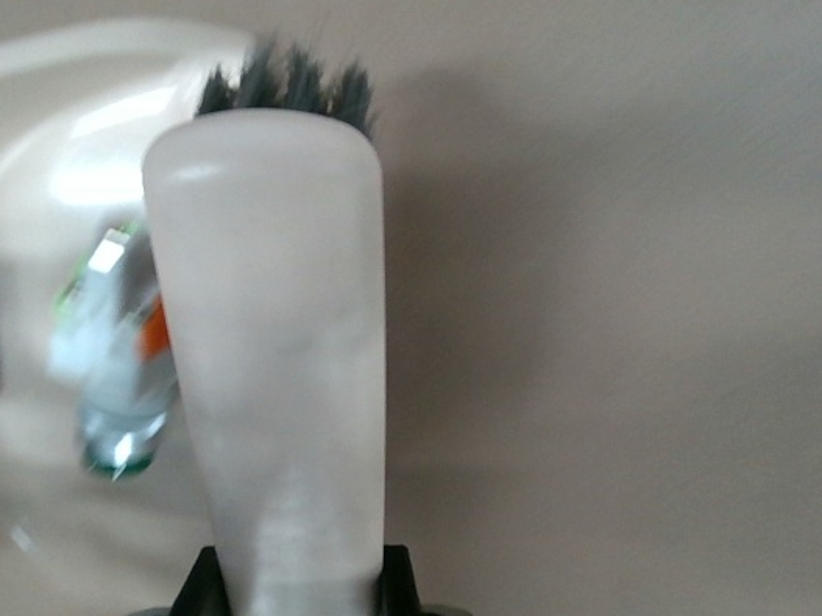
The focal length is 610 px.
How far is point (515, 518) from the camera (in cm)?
19.4
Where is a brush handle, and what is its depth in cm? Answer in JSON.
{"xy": [262, 197], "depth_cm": 10.5}
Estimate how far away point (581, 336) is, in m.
0.170
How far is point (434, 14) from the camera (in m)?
0.154
